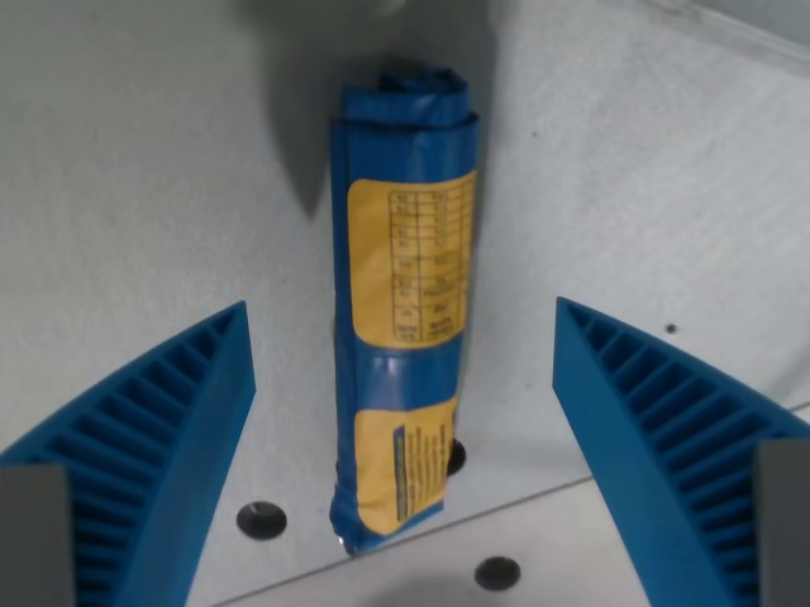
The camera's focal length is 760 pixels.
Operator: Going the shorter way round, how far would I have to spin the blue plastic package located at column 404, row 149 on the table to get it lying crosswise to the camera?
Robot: About 87 deg
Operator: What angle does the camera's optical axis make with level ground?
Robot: About 63 deg
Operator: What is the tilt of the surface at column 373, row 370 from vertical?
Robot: About 63 deg
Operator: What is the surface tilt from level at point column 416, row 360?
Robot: About 7 deg
